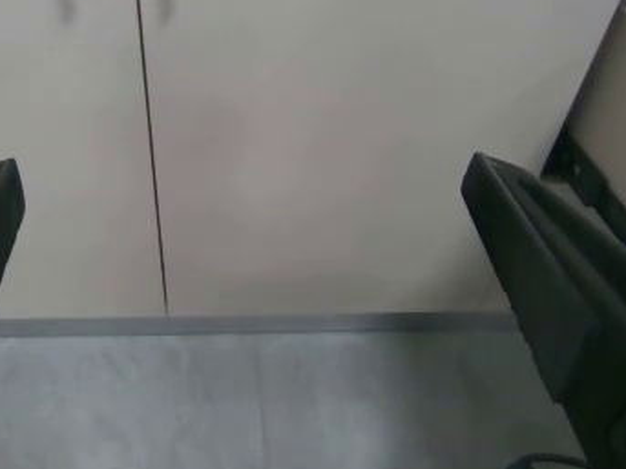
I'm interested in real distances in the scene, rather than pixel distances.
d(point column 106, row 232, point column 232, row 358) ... 0.258 m
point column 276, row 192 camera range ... 0.642 m
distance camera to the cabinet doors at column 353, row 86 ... 0.570 m
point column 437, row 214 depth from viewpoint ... 0.707 m
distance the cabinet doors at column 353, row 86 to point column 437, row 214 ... 0.204 m
